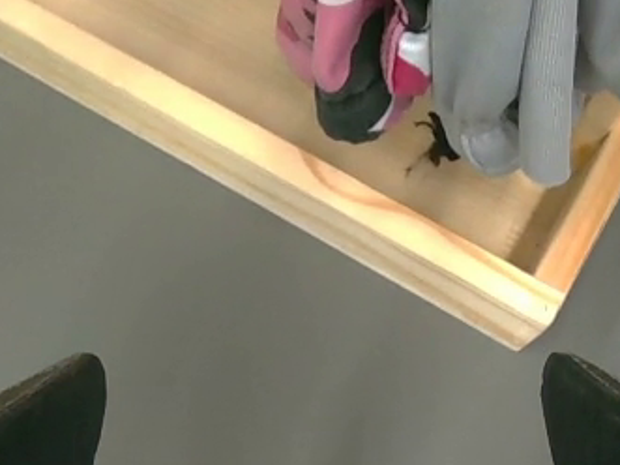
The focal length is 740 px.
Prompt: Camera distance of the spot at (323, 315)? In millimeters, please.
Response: about 346 mm

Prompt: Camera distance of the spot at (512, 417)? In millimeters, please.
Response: about 327 mm

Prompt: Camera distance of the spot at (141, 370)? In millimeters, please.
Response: about 339 mm

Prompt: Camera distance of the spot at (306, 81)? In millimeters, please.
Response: about 294 mm

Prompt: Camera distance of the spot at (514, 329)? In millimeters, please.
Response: about 314 mm

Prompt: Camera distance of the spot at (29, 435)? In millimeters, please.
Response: about 113 mm

